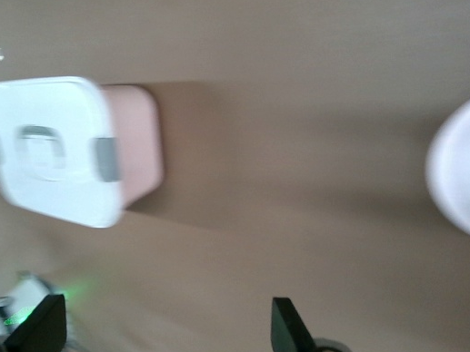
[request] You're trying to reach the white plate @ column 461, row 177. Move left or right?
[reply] Should be right.
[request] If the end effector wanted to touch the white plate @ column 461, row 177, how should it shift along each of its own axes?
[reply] Move the gripper 0.313 meters to the right, 0.033 meters up and 0.232 meters forward.
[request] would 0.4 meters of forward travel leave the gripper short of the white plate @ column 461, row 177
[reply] no
